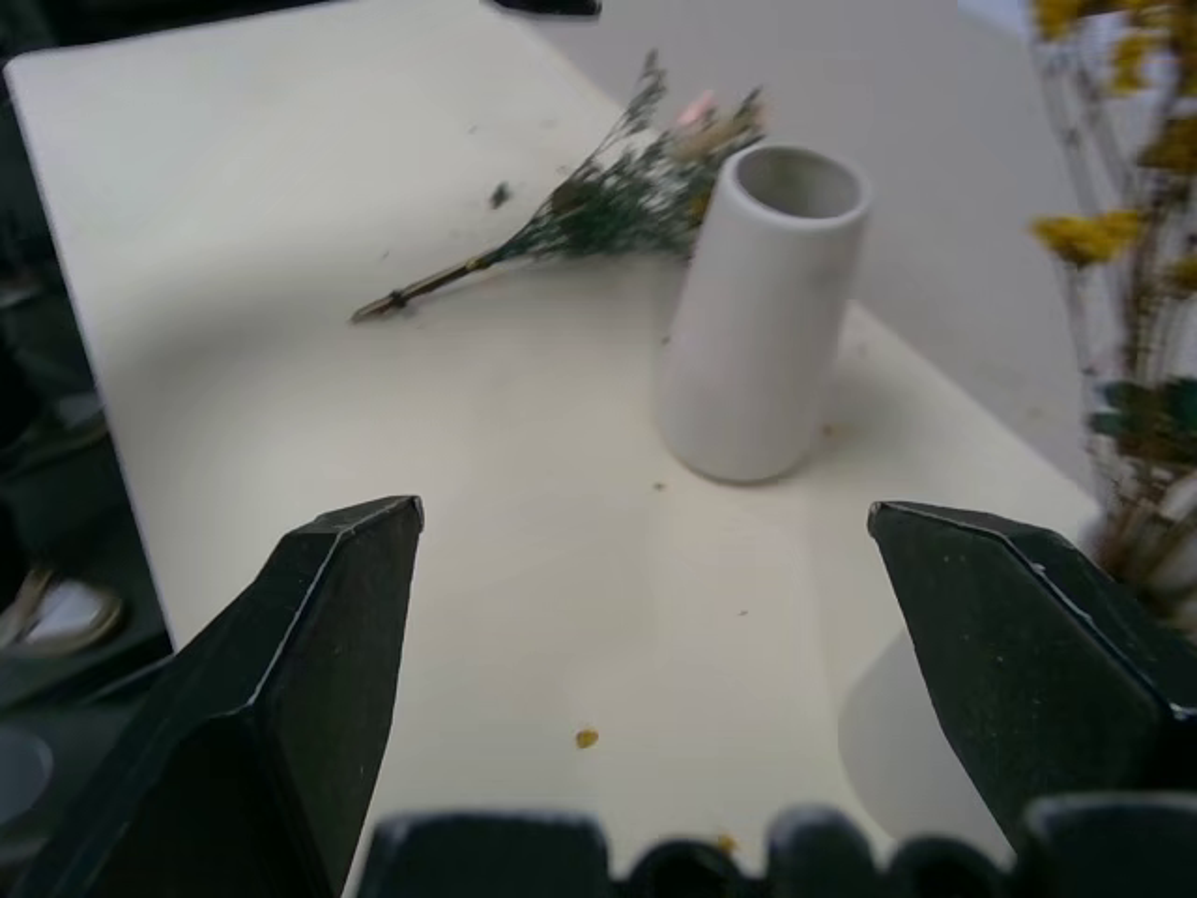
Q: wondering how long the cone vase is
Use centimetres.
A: It measures roughly 15.3 centimeters.
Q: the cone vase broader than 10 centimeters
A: nope
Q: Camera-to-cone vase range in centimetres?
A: The camera is 29.9 centimeters from the cone vase.
